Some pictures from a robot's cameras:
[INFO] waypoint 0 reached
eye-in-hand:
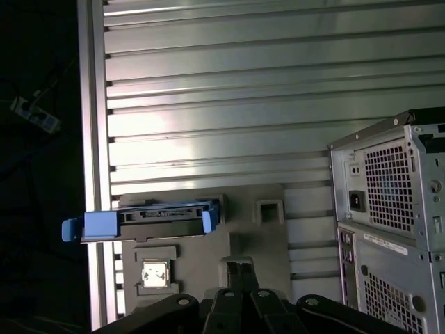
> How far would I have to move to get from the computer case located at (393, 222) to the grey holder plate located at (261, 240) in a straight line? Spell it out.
sixteen centimetres
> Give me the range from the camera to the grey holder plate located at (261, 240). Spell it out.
thirty-six centimetres
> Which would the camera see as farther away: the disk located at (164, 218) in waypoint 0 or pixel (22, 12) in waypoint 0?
pixel (22, 12) in waypoint 0
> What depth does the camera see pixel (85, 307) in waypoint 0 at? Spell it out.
one hundred nineteen centimetres
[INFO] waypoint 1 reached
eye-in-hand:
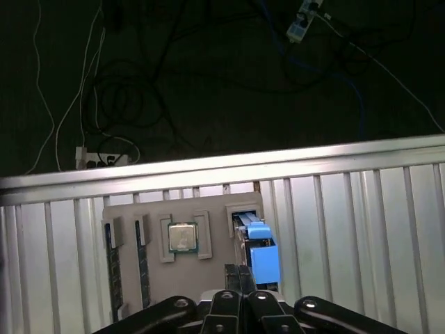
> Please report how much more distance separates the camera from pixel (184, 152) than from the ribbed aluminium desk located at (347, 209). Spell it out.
eighty-three centimetres
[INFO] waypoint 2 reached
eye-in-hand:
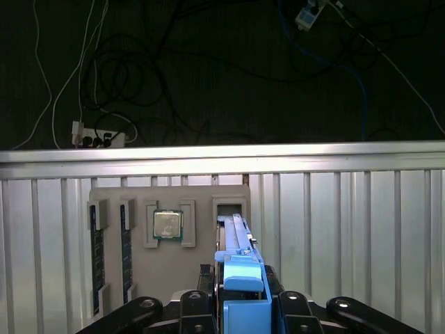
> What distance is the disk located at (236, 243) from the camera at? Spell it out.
seventeen centimetres
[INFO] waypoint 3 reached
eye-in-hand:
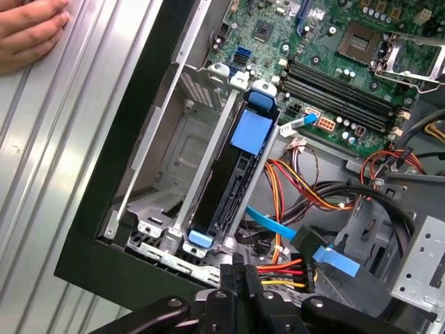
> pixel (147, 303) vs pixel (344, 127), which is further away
pixel (344, 127)
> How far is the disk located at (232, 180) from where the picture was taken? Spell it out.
twenty centimetres
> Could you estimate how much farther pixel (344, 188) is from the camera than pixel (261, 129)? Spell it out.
ten centimetres
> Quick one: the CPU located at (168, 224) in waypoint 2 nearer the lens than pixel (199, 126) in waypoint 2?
yes
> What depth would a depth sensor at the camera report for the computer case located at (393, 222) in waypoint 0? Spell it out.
twenty-five centimetres
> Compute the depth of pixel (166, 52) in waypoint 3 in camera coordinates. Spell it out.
seventeen centimetres
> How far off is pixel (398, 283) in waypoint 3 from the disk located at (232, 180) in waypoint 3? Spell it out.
thirteen centimetres
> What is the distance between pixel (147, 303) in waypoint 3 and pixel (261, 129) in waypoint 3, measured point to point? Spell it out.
fourteen centimetres
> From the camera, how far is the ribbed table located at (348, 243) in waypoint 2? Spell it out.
thirty-six centimetres
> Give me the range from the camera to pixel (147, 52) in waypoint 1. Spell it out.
one hundred twenty-one centimetres
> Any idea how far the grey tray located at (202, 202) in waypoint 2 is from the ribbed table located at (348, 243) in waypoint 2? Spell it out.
twenty centimetres
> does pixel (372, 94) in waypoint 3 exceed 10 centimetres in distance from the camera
yes
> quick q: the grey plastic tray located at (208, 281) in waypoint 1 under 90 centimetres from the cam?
yes
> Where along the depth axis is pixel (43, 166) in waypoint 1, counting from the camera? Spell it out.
one hundred twenty centimetres
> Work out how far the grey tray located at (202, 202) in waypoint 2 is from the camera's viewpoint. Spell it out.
thirty-five centimetres
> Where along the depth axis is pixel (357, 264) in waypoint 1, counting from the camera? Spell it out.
thirty-six centimetres
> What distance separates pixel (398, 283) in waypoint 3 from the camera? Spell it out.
nineteen centimetres
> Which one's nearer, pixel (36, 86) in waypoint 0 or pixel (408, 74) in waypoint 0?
pixel (408, 74) in waypoint 0
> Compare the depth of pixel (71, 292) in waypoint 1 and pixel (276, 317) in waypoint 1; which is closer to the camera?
pixel (276, 317) in waypoint 1
